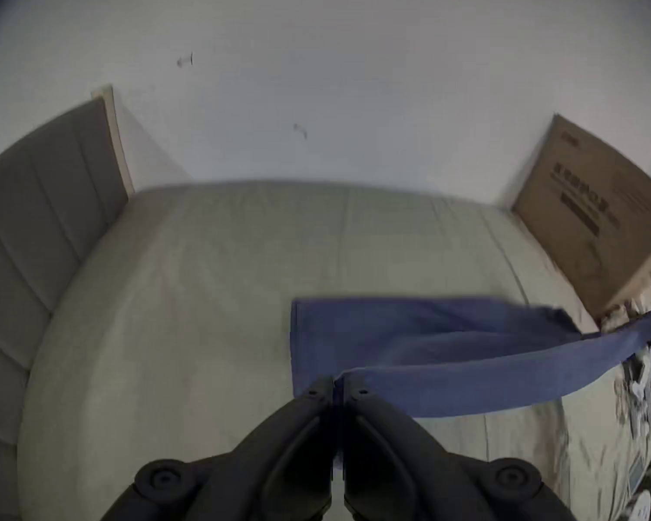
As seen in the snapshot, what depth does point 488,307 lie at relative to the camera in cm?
43.2

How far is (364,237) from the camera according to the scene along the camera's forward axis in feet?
1.872

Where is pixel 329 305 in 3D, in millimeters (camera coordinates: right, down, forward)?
(7, 75, 412)

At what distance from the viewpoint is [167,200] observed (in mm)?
634

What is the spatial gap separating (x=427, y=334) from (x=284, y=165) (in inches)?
24.25

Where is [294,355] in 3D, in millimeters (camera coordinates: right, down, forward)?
(-46, 138, 342)

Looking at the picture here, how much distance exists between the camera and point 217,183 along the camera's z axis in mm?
718

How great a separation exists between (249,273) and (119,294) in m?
0.279

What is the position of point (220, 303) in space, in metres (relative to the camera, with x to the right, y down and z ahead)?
(-0.180, 0.072, 0.394)

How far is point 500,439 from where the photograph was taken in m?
0.248

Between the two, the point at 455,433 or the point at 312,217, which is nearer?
the point at 455,433

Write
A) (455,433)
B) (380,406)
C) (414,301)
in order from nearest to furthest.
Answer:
(380,406)
(455,433)
(414,301)

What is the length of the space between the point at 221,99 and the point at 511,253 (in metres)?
0.956

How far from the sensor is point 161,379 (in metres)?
0.283

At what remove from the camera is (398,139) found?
26.93 inches

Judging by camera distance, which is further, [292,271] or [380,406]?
[292,271]

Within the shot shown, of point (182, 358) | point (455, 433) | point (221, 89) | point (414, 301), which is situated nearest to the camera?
point (455, 433)

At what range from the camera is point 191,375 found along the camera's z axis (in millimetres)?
298

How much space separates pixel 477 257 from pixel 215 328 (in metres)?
0.623

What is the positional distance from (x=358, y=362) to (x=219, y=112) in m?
0.710

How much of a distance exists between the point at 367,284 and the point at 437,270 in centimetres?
18.0

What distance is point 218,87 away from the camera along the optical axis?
1.740ft

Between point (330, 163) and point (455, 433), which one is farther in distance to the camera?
point (330, 163)
